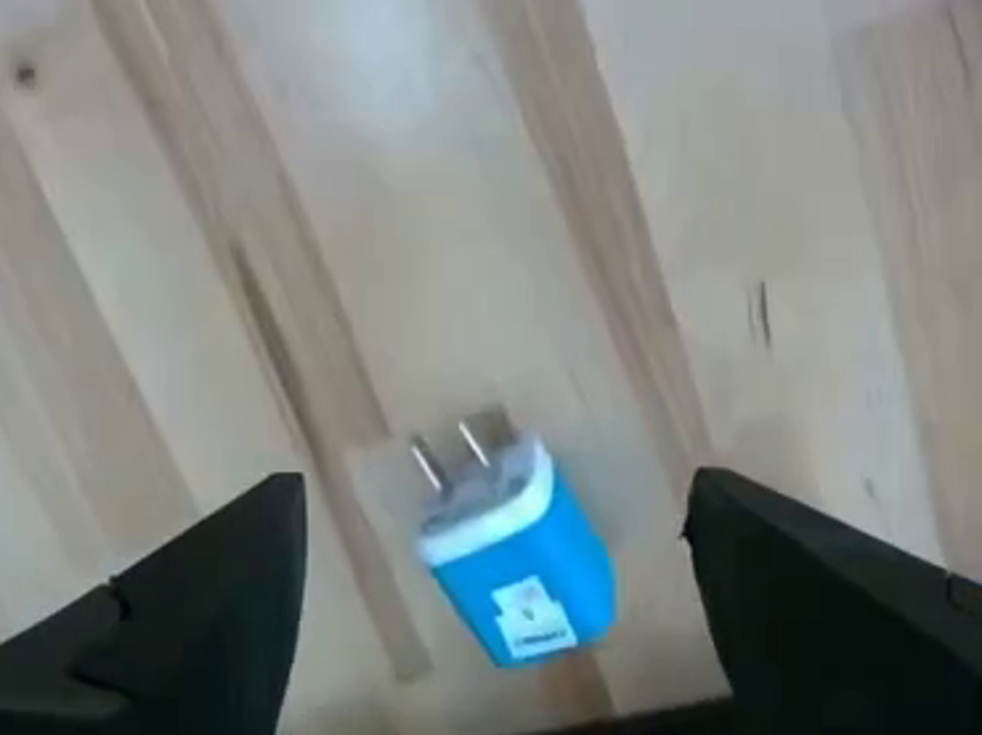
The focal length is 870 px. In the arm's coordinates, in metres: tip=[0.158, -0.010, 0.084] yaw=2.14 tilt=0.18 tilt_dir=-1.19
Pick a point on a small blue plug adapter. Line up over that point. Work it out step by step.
Small blue plug adapter: pixel (513, 558)
Going straight down, the gripper lands at: (557, 322)
Error right in the image ≈ -0.006 m
Error up in the image ≈ -0.044 m
Image right, in the arm's axes = (cos(yaw), sin(yaw)) = (cos(2.14), sin(2.14)) = (-0.539, 0.842)
Image up, in the arm's axes = (-sin(yaw), cos(yaw)) = (-0.842, -0.539)
Move = error right × image right + error up × image up = -0.006 × (-0.539, 0.842) + (-0.044) × (-0.842, -0.539) = (0.040, 0.019) m
Target = tip + move = (0.158, -0.010) + (0.040, 0.019) = (0.198, 0.009) m
Length of the move = √(0.040² + 0.019²) = 0.044 m
Lined up already (within 0.02 m)? 0.044 ≥ 0.02, so no
